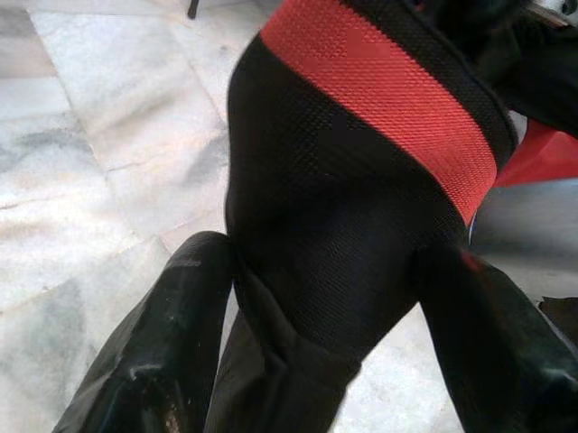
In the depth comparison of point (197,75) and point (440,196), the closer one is point (440,196).
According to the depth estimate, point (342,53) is 72 millimetres from the camera.
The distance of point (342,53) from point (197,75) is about 1052 millimetres.
